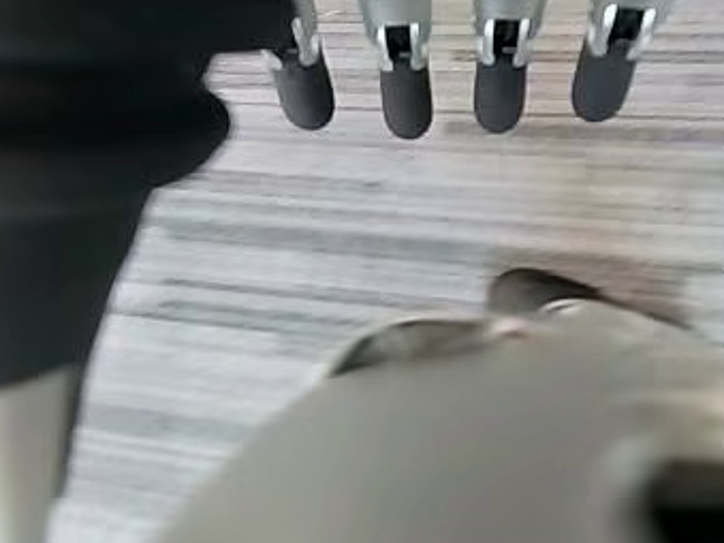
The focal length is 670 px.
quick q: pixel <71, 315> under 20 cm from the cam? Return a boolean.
True
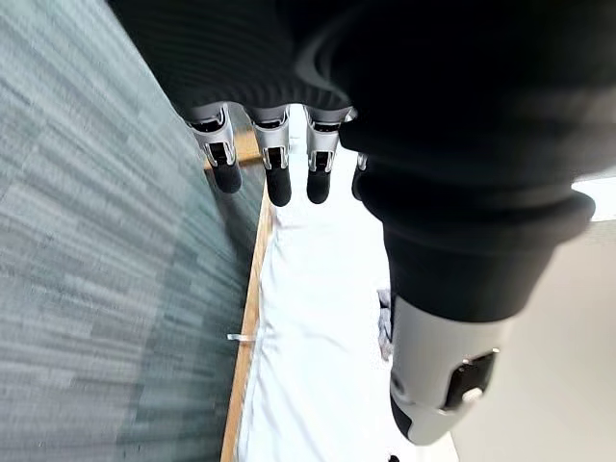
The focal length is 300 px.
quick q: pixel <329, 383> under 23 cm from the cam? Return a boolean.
False
